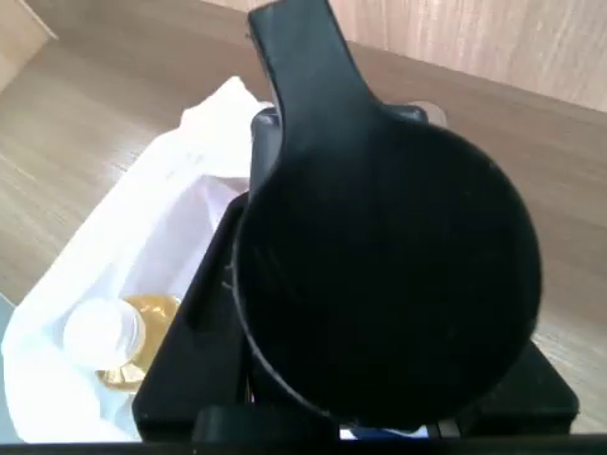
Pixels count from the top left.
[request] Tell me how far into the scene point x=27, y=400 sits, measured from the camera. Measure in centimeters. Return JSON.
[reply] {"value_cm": 31.5}
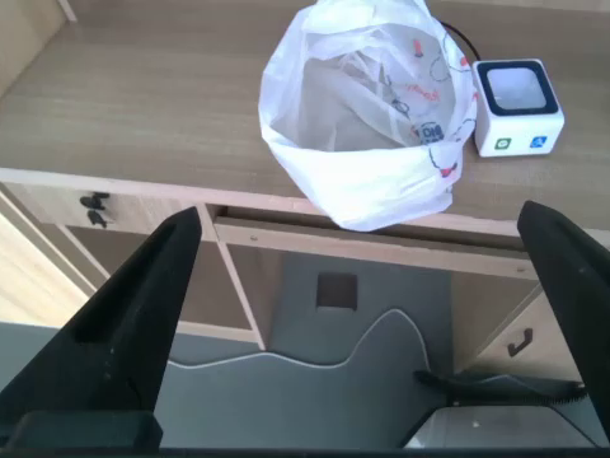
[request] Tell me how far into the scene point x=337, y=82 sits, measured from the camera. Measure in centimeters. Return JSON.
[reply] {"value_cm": 58.4}
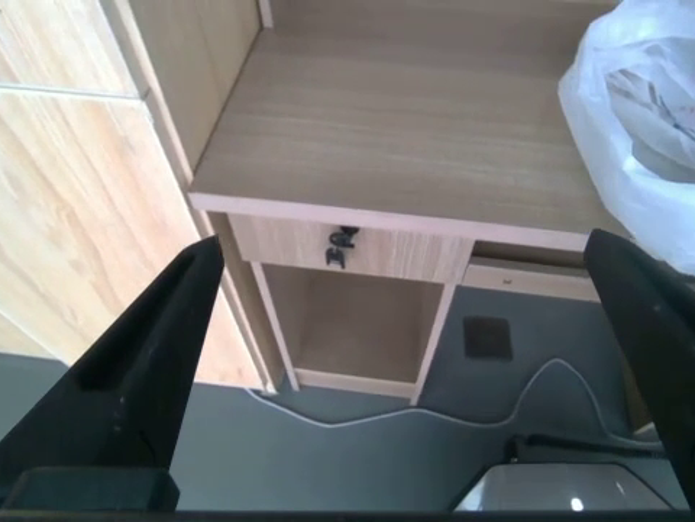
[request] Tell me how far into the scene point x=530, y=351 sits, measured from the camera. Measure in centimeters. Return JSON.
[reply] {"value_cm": 113.0}
